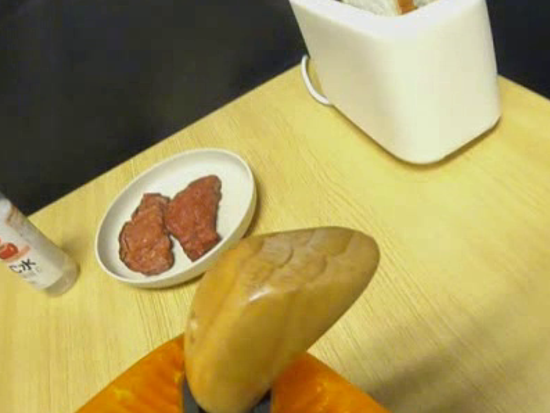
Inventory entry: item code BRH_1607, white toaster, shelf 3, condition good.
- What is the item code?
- BRH_1607
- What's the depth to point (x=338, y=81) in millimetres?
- about 424 mm
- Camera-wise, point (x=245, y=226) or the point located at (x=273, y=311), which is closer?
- the point located at (x=273, y=311)
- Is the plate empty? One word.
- No
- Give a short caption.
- Gripper above a kitchen-style tabletop
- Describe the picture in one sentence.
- An orange gripper holds a tan, wood-like object over a pale wooden table with a plate of meat, a white toaster holding bread, and a bottle.
